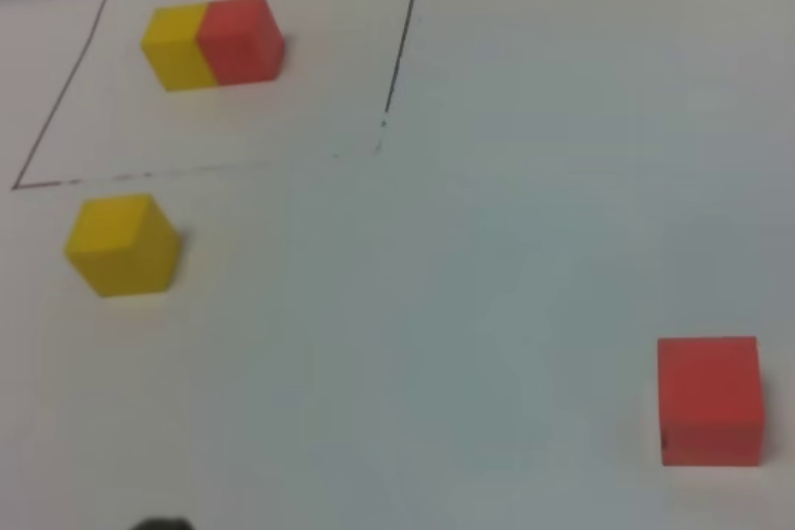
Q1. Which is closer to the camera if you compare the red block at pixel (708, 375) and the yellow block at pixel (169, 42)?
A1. The red block.

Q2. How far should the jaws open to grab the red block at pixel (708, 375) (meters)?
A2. 0.039 meters.

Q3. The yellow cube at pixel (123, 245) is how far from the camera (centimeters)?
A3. 46.2 centimeters.

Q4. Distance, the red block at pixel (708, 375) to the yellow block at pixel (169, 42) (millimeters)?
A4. 401 millimeters.

